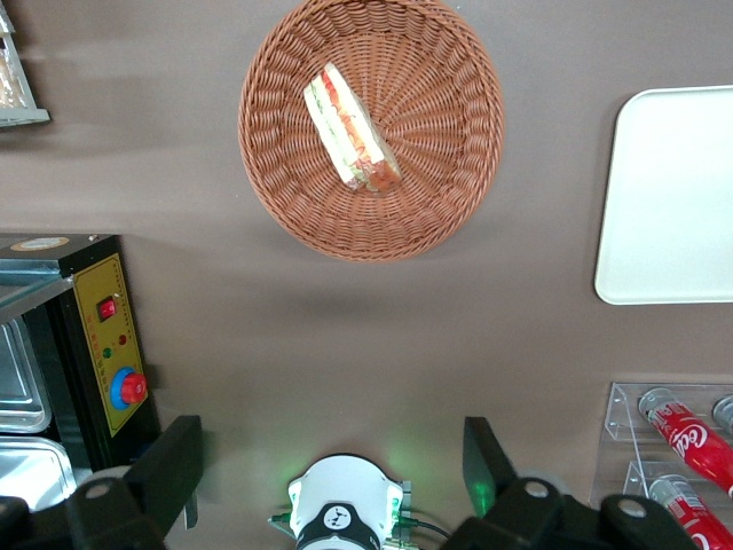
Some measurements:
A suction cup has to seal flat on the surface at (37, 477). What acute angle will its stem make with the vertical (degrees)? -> 5
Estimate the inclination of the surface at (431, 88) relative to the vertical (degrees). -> 86
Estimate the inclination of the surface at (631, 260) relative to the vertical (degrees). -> 89
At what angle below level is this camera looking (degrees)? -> 70
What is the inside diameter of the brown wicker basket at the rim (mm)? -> 274
